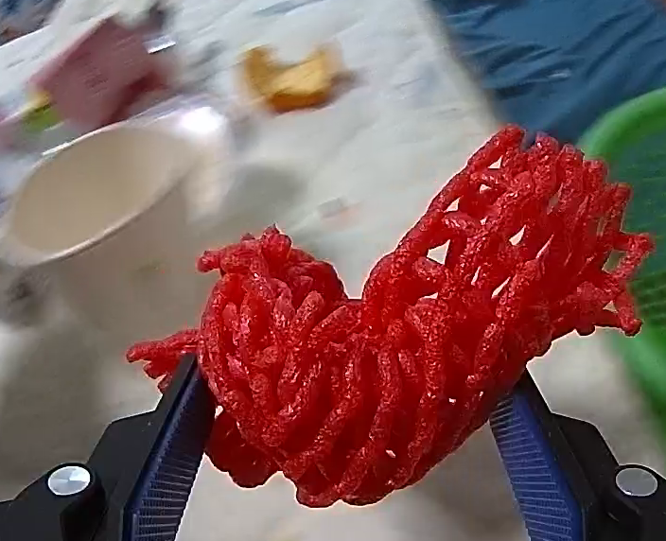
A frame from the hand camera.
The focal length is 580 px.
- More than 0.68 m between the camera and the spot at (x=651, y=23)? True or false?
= True.
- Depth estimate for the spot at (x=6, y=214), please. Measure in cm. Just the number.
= 18.8
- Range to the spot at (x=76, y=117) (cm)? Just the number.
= 28.7
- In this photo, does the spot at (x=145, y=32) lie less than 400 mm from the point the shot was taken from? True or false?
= True.
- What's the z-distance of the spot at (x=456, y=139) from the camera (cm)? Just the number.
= 28.6
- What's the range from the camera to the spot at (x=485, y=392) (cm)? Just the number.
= 9.8
